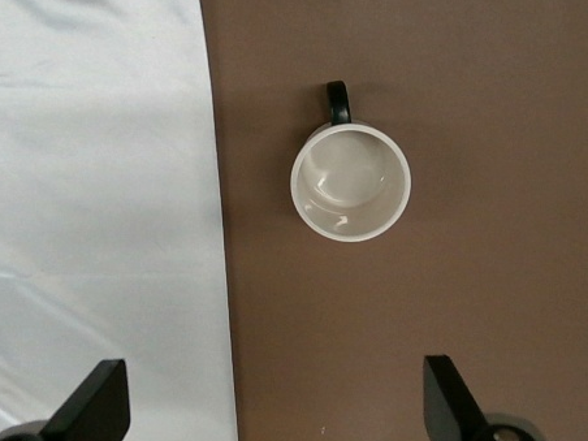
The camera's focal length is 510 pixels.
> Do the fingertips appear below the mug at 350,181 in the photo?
yes
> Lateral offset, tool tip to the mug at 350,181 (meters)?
right 0.05
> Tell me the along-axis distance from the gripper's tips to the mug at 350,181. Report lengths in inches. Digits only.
13
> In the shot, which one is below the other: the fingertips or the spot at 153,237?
the fingertips
